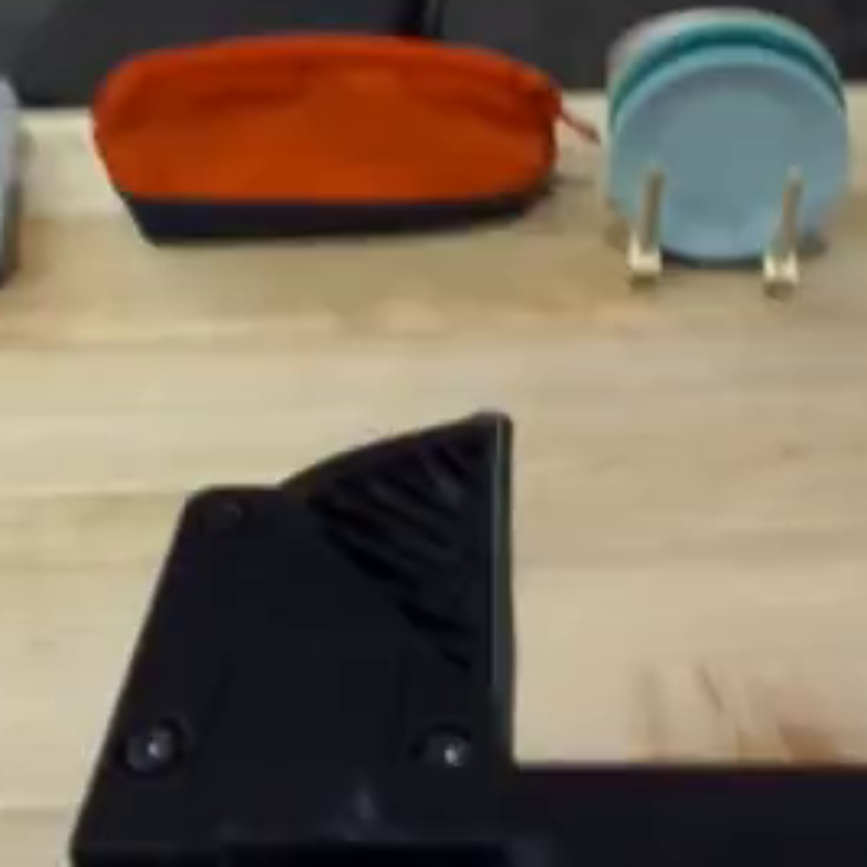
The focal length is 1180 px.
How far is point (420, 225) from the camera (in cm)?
63.1
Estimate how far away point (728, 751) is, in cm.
45.2
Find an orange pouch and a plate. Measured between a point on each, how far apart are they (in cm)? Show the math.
Orange pouch: at (287, 134), depth ≈ 59.7 cm
Plate: at (728, 121), depth ≈ 55.3 cm
Offset across the image ≈ 21.5 cm
Depth offset = 59.7 - 55.3 = 4.4 cm
Straight-line distance = √(offset across the image² + depth offset²) = √(21.5² + 4.4²) = 21.9 cm
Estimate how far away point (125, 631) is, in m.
0.489
